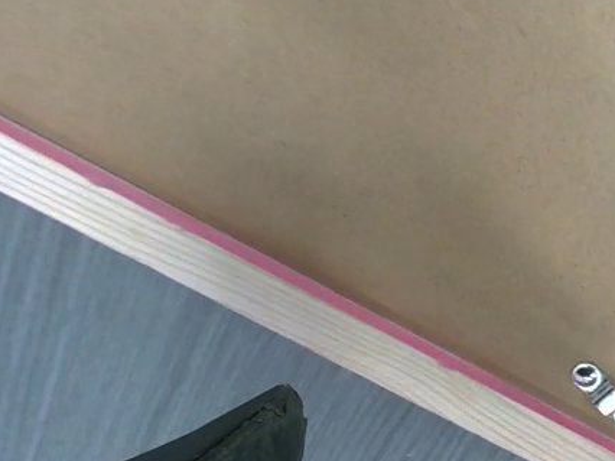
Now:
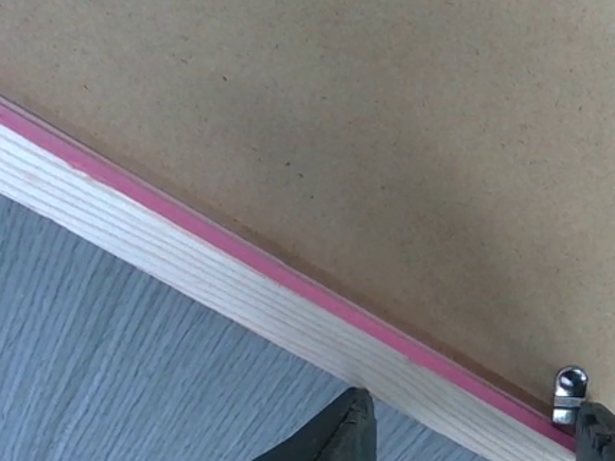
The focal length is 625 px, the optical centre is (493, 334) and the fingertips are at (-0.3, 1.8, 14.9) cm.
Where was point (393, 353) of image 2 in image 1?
[429, 361]
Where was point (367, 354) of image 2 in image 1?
[405, 362]
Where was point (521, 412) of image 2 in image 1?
[545, 409]
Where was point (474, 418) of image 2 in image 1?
[504, 417]
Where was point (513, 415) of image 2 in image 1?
[539, 412]
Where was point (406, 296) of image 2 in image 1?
[435, 312]
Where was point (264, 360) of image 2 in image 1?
[319, 384]
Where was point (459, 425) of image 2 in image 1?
[491, 425]
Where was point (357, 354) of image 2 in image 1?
[397, 362]
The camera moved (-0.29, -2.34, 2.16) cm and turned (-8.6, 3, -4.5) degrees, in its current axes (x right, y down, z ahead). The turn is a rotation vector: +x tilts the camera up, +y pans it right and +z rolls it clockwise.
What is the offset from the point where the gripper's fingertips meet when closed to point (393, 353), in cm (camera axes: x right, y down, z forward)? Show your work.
In image 1: (429, 361)
Lens distortion: small
With the camera's turn undone = (429, 361) rotated by (8.6, -3, 4.5) degrees = (397, 260)
Disparity in y = 260 - 353 = -93 px
Pixels from centre = 260 - 334 = -74 px
Depth = (focal length * move down - pixels from centre * move ahead) / disparity = (625 * (-2.34) - (-74) * 2.16) / (-93) = (-1462.5 - (-159.84)) / (-93) = -1302.66 / (-93) = 14.0 cm
Right of the camera = (x - centre x) * depth / focal length = (393 - 493) * 14.0 / 625 = -2.2 cm
Down from the camera = (y - centre y) * depth / focal length = (353 - 334) * 14.0 / 625 = 0.4 cm
From the fingertips = (right, down, depth) - fingertips = (-2.2, 0.4, 14.0) - (-0.3, 1.8, 14.9) = (-1.9, -1.4, -0.9) cm
If I closed now, would that point be between the fingertips? maybe
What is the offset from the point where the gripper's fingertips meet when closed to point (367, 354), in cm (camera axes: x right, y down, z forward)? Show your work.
In image 1: (405, 362)
Lens distortion: small
With the camera's turn undone = (405, 362) rotated by (8.6, -3, 4.5) degrees = (373, 259)
Disparity in y = 259 - 354 = -95 px
Pixels from centre = 259 - 334 = -75 px
Depth = (focal length * move down - pixels from centre * move ahead) / disparity = (625 * (-2.34) - (-75) * 2.16) / (-95) = (-1462.5 - (-162)) / (-95) = -1300.5 / (-95) = 13.7 cm
Right of the camera = (x - centre x) * depth / focal length = (367 - 493) * 13.7 / 625 = -2.8 cm
Down from the camera = (y - centre y) * depth / focal length = (354 - 334) * 13.7 / 625 = 0.4 cm
From the fingertips = (right, down, depth) - fingertips = (-2.8, 0.4, 13.7) - (-0.3, 1.8, 14.9) = (-2.5, -1.4, -1.2) cm
If I closed now, would that point be between the fingertips? no
